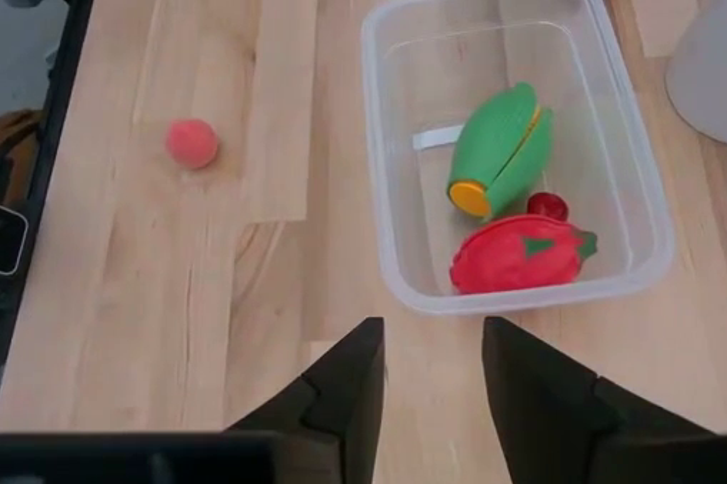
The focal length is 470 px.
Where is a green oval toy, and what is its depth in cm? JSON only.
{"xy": [503, 150], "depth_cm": 24.8}
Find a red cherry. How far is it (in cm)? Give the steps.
Position in the image: (547, 204)
Edge pixels: (529, 201), (567, 209)
Size in pixels = √((567 − 529)² + (209 − 201)²) = 39 px
True size ≈ 2.2 cm
Depth = focal length × true size ÷ size in pixels = 470 × 2.2 ÷ 39 = 26.5 cm
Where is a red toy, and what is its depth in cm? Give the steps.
Position in the image: (192, 143)
Edge pixels: (166, 144), (217, 144)
Size in pixels = 217 − 166 = 51 px
True size ≈ 3.2 cm
Depth = focal length × true size ÷ size in pixels = 470 × 3.2 ÷ 51 = 29.5 cm
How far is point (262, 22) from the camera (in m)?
0.356
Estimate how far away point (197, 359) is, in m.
0.279
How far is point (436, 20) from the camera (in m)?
0.246
